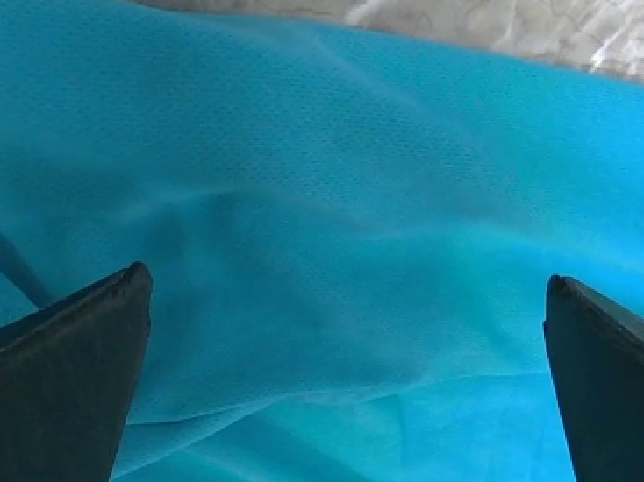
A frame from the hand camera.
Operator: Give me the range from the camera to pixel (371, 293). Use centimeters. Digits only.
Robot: 21
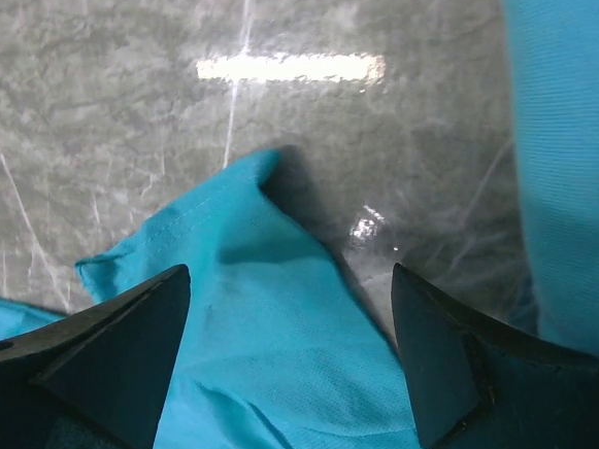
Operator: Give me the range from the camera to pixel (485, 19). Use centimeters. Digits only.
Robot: 11
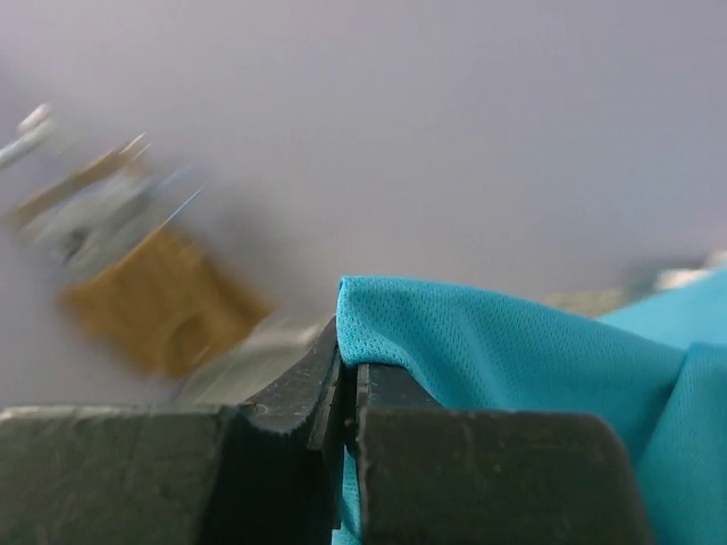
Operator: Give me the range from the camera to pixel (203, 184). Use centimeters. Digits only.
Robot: 79
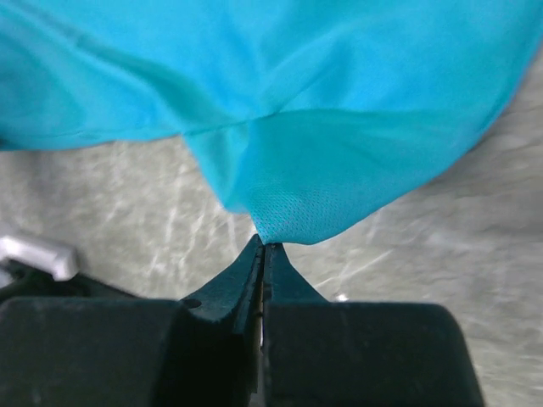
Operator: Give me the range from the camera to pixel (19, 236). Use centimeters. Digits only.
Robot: 47
